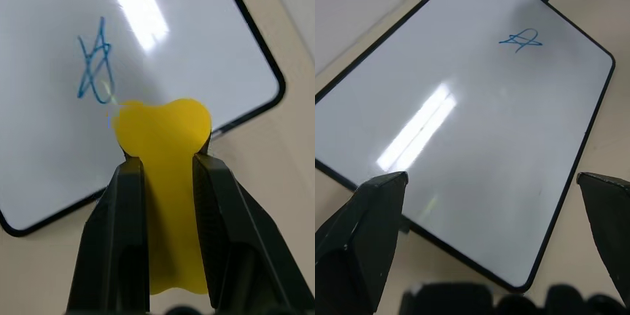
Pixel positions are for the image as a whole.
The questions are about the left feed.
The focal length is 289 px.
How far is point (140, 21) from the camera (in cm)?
20.0
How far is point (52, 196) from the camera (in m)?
0.207
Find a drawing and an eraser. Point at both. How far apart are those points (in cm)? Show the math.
Drawing: at (95, 71), depth ≈ 20.3 cm
Eraser: at (163, 129), depth ≈ 9.6 cm
Offset in the image plane ≈ 5.9 cm
Depth offset = 20.3 - 9.6 = 10.7 cm
Total distance = √(offset in the image plane² + depth offset²) = √(5.9² + 10.7²) = 12.2 cm
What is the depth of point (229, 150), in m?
0.208
